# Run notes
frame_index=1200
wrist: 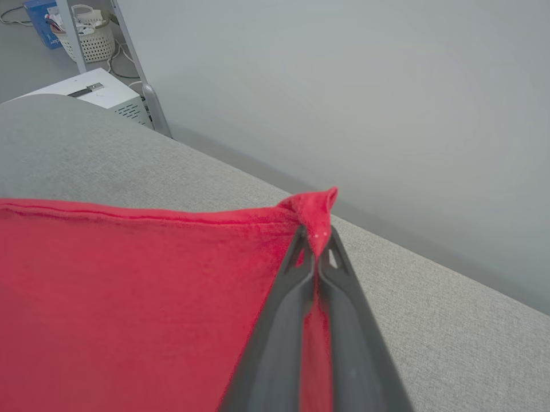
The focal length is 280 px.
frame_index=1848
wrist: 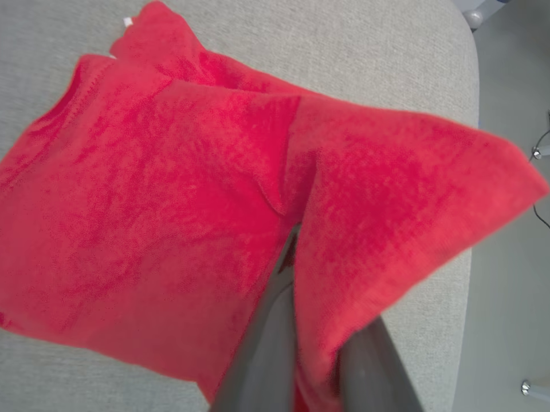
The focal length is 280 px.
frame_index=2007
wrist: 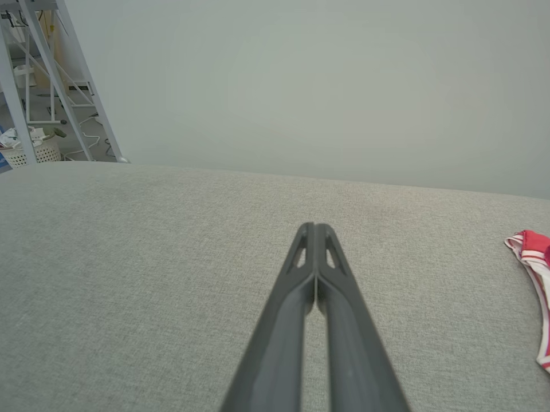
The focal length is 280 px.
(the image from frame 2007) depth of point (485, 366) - 8 inches
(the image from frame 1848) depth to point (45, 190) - 6 inches
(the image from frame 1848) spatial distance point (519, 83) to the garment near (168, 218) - 54 inches
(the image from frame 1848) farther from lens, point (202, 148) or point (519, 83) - point (519, 83)
